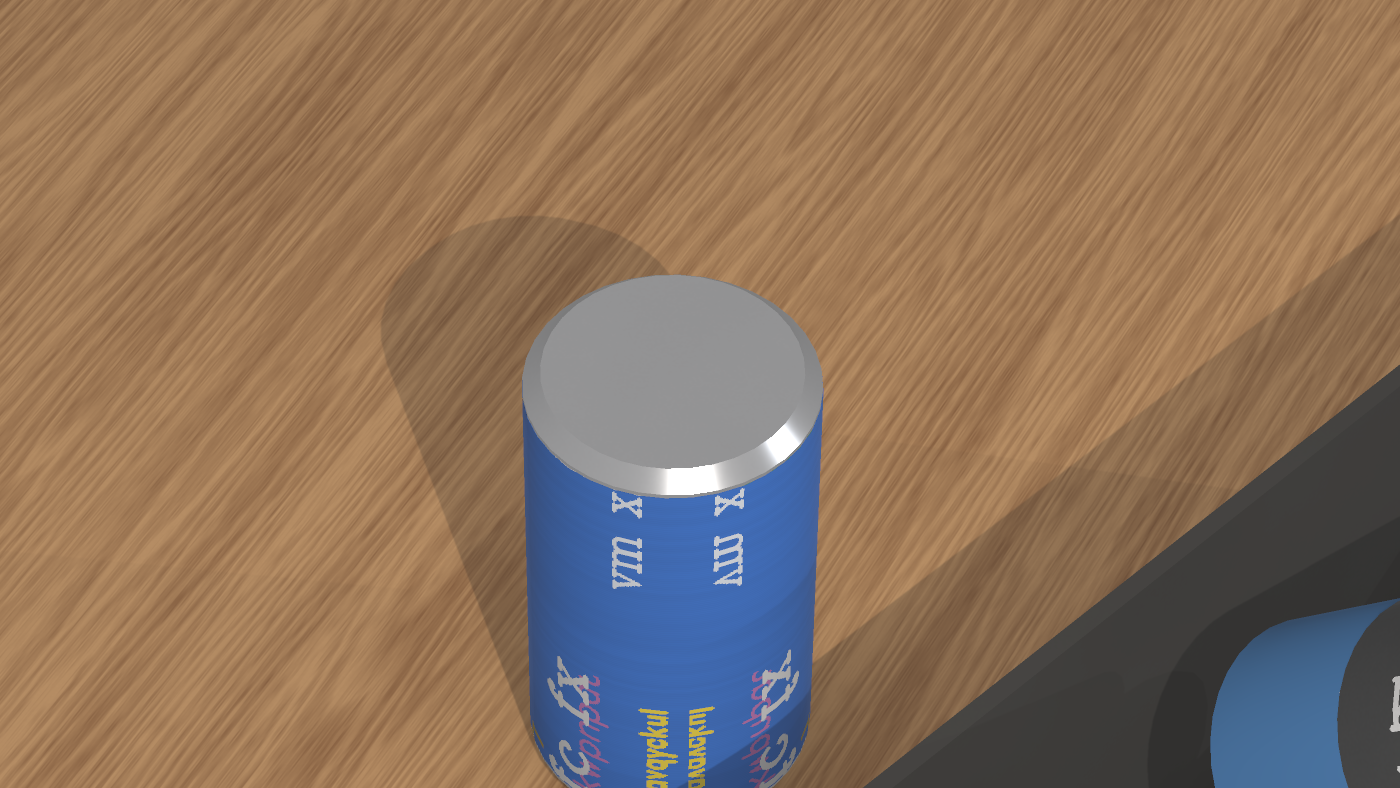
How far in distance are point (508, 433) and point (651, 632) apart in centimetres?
14.8

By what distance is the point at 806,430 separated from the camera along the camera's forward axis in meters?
1.065

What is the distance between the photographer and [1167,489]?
3.981 ft

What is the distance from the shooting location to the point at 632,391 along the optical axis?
1.068 meters

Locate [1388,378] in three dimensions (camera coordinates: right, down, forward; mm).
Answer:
(151, -3, 1075)

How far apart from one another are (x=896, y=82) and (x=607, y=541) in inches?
10.96

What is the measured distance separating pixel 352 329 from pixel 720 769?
0.185 m

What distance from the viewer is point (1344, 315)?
1.254 meters

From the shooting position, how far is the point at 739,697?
1.109m

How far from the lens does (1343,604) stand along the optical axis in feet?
3.672

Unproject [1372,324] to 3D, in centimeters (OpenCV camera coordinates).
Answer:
(17.2, -1.8, 125.2)

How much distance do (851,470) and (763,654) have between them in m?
0.122

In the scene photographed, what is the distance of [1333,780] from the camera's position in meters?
0.981

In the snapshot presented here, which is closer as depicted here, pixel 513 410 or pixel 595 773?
pixel 595 773

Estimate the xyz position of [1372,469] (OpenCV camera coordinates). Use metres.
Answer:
(0.149, 0.017, 1.088)

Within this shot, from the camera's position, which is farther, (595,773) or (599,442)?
(595,773)

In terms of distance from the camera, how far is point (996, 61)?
1317 millimetres

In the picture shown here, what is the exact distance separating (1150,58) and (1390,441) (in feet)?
0.835

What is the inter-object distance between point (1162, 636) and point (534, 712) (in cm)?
16.6

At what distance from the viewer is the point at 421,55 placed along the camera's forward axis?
1317mm

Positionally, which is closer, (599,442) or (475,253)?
(599,442)

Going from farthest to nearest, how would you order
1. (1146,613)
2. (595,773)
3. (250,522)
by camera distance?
(250,522), (595,773), (1146,613)

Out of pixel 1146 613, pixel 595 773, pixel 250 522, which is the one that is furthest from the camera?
pixel 250 522
